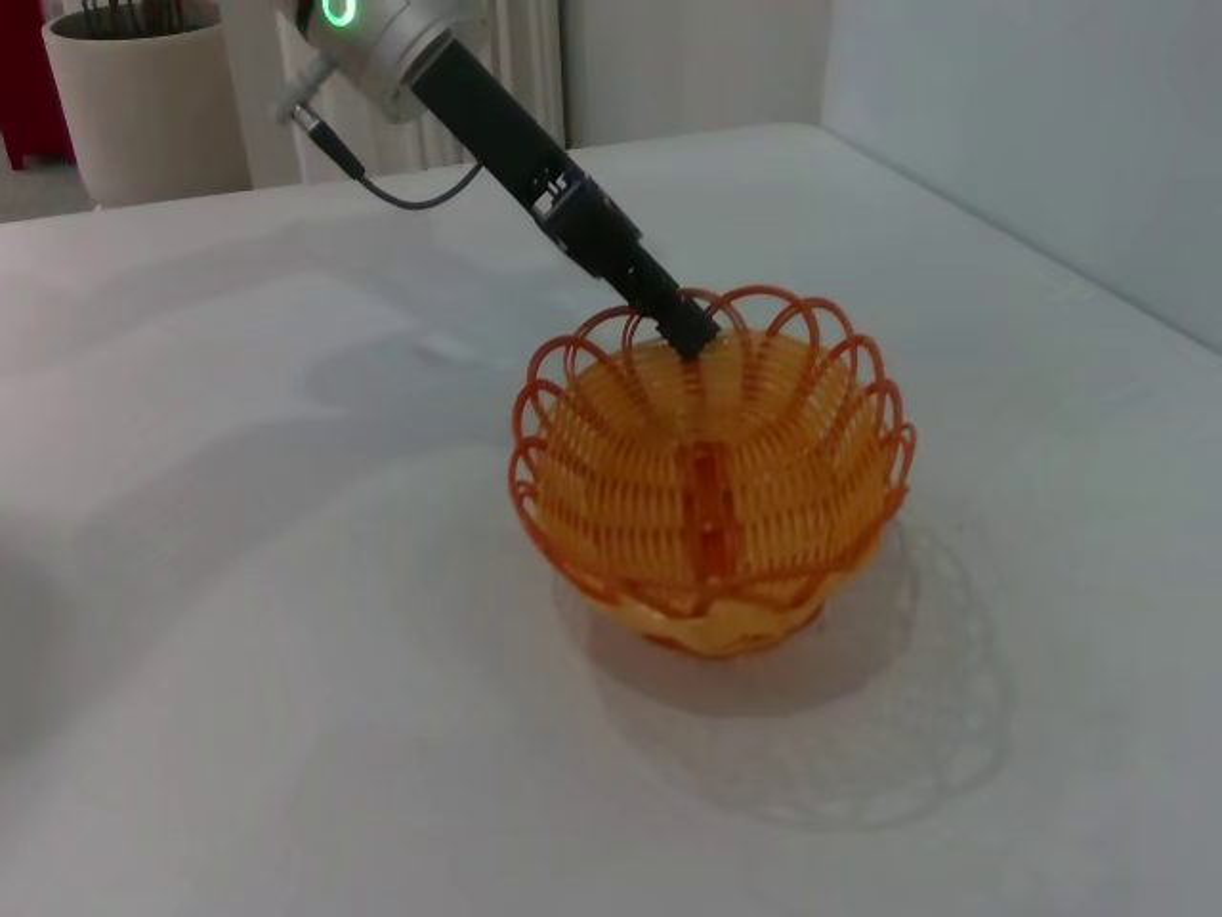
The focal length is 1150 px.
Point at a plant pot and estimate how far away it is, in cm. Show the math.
Position in the image: (144, 96)
Endpoints: (65, 114), (232, 82)
Apparent size = sqrt((232 - 65)^2 + (114 - 82)^2) = 170 px
Actual size ≈ 25.3 cm
Distance from the camera = focal length * actual size / apparent size = 1150 * 25.3 / 170 = 171.1 cm
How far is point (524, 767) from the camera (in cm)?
32.1
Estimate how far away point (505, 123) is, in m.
0.39
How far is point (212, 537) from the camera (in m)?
0.42
